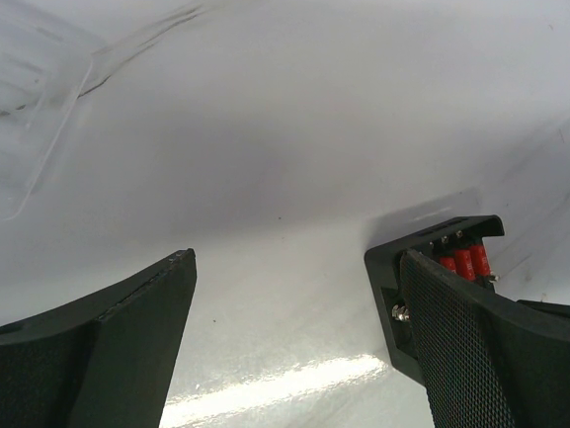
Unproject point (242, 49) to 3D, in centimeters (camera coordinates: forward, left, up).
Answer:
(22.7, 2.5, 9.7)

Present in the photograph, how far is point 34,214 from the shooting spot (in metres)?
0.193

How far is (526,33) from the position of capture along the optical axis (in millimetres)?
298

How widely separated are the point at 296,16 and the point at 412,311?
0.192 metres

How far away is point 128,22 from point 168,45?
0.023 meters

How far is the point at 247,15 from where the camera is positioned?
0.749ft

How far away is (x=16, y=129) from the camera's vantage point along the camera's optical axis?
191 millimetres

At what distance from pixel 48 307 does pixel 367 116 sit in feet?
0.696

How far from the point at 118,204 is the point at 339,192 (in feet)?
0.421

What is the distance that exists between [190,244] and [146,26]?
12.2 centimetres

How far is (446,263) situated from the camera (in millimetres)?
235

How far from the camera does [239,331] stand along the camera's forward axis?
22.3cm

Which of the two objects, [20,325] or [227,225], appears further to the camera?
[227,225]

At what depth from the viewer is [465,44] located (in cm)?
27.9

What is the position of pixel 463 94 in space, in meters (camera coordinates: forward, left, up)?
(0.277, -0.131, 0.088)

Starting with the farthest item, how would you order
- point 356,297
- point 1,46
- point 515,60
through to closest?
point 515,60 → point 356,297 → point 1,46

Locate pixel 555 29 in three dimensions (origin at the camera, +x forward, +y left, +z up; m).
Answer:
(0.308, -0.225, 0.153)

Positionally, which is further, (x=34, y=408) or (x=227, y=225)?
(x=227, y=225)

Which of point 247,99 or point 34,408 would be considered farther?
point 247,99

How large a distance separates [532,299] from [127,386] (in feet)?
0.998

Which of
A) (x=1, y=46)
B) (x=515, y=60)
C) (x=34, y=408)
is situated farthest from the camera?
(x=515, y=60)

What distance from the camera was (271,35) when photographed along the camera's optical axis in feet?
0.763

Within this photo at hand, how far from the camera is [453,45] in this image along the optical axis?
275 millimetres
